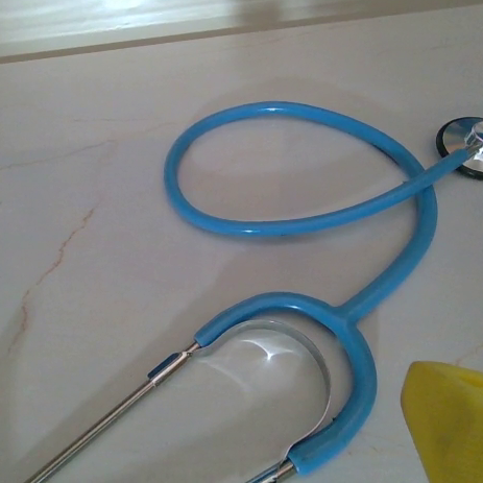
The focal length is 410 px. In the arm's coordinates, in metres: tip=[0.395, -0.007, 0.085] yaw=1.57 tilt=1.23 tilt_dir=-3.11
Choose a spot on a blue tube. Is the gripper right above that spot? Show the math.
Blue tube: at (314, 451)
Where the gripper would land: (216, 471)
Error right in the image ≈ 0.034 m
Error up in the image ≈ 0.003 m
Image right, in the arm's axes = (cos(yaw), sin(yaw)) = (cos(1.57), sin(1.57)) = (0.001, 1.000)
Image up, in the arm's axes = (-sin(yaw), cos(yaw)) = (-1.000, 0.001)
Move = error right × image right + error up × image up = 0.034 × (0.001, 1.000) + 0.003 × (-1.000, 0.001) = (-0.003, 0.034) m
Target = tip + move = (0.395, -0.007) + (-0.003, 0.034) = (0.392, 0.027) m
Distance to move = √((-0.003)² + 0.034²) = 0.034 m
Lined up (within 0.02 m)? 0.034 ≥ 0.02, so no
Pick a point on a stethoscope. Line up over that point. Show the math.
Stethoscope: at (481, 148)
Where the gripper would land: (216, 471)
Error right in the image ≈ 0.154 m
Error up in the image ≈ 0.148 m
Image right, in the arm's axes = (cos(yaw), sin(yaw)) = (cos(1.57), sin(1.57)) = (0.001, 1.000)
Image up, in the arm's axes = (-sin(yaw), cos(yaw)) = (-1.000, 0.001)
Move = error right × image right + error up × image up = 0.154 × (0.001, 1.000) + 0.148 × (-1.000, 0.001) = (-0.148, 0.154) m
Target = tip + move = (0.395, -0.007) + (-0.148, 0.154) = (0.247, 0.147) m
Distance to move = √((-0.148)² + 0.154²) = 0.214 m
Lined up to begin with (within 0.02 m)? 0.214 ≥ 0.02, so no
